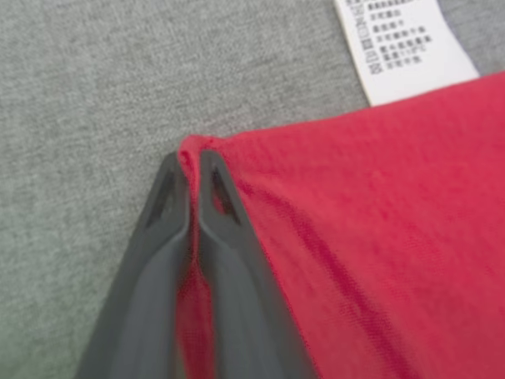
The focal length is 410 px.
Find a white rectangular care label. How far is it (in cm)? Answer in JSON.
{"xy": [403, 40], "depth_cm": 9.8}
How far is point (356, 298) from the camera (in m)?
0.084
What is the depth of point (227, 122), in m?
0.095
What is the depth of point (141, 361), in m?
0.058
